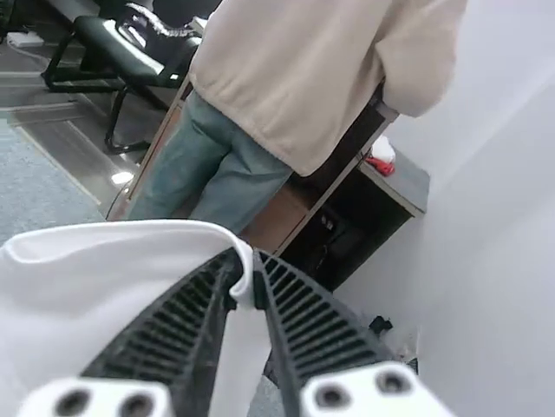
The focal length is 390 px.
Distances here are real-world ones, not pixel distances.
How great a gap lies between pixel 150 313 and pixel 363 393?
0.054 meters

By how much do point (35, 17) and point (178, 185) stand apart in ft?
6.056

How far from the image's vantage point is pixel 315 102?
2.824 ft

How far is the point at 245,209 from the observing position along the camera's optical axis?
1045mm

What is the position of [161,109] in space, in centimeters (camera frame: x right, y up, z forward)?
(-67.3, 57.5, 239.3)

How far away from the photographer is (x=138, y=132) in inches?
83.93

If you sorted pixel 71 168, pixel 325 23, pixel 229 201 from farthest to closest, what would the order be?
pixel 71 168
pixel 229 201
pixel 325 23

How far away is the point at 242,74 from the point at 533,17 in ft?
3.858

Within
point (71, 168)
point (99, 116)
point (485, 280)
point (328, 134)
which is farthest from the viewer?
point (99, 116)

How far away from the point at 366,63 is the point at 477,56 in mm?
925

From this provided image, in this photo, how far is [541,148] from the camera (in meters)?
1.310

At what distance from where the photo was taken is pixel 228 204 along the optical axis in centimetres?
102.9

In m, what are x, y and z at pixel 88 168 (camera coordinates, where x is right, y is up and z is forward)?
(-0.791, 0.157, 1.692)

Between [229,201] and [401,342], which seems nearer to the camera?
[229,201]

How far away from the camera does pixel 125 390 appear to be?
0.072 metres

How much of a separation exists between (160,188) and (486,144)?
1.251 meters

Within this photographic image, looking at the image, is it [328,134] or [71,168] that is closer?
[328,134]

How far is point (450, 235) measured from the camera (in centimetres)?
149.0

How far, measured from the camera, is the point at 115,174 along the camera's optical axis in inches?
69.57

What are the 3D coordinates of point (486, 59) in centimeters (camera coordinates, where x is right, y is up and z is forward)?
(80.7, 54.9, 149.4)

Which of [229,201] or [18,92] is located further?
[18,92]

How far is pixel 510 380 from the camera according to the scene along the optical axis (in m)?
0.947

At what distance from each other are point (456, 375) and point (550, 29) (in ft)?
4.000
